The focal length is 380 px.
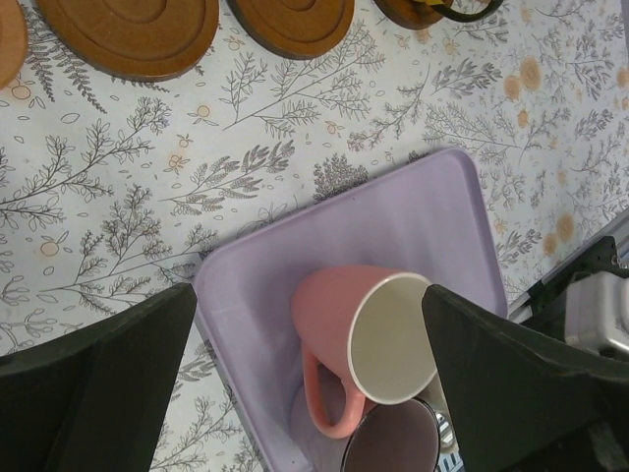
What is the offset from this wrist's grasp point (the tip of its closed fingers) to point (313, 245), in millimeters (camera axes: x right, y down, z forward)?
(0, -15, 169)

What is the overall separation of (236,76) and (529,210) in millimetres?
376

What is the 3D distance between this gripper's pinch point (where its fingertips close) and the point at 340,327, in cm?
8.3

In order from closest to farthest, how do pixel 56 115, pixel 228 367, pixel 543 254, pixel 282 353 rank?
pixel 56 115 < pixel 228 367 < pixel 282 353 < pixel 543 254

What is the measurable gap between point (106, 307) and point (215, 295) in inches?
2.80

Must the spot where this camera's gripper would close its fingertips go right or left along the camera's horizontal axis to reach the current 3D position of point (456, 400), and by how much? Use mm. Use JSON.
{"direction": "right", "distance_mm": 46}

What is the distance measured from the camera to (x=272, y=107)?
298mm

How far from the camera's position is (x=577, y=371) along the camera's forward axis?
65mm

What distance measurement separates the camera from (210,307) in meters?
0.279

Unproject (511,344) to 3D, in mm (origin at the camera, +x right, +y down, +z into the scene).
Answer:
(44, 23, 86)

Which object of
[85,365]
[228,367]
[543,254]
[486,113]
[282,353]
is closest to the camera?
[85,365]

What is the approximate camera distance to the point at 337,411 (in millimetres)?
257

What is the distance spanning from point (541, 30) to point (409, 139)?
257 millimetres

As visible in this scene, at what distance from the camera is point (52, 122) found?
0.754ft

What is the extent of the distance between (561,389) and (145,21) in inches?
11.44

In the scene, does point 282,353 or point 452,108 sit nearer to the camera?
point 282,353

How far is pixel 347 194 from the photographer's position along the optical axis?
0.319 meters

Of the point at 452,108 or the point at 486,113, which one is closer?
the point at 452,108

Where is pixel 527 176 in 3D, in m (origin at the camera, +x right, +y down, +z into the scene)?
(0.254, -0.078, 0.458)

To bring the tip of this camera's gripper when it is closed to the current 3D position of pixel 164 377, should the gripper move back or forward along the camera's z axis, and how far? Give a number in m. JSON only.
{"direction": "back", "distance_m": 0.029}

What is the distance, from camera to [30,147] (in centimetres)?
22.5

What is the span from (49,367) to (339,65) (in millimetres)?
316

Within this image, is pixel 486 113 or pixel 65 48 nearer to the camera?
pixel 65 48

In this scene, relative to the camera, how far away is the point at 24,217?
22.6cm

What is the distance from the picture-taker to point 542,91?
0.463m

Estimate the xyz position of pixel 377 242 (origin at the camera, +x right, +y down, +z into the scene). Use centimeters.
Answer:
(5.6, 0.1, 35.1)

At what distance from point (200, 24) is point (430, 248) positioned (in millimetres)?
278
